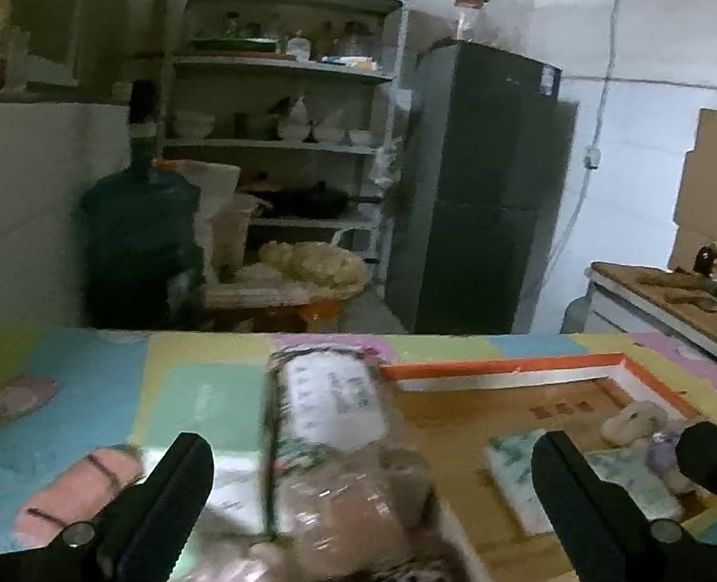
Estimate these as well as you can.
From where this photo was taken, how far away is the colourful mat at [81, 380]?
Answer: About 356 millimetres.
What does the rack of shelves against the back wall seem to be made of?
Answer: Probably metal
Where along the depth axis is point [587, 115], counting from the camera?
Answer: About 1942 millimetres.
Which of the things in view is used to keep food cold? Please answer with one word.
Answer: Refrigerator
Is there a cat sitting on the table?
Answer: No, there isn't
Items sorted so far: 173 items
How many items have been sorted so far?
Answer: So far, 173 items have been sorted.
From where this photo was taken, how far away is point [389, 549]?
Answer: About 197 millimetres.
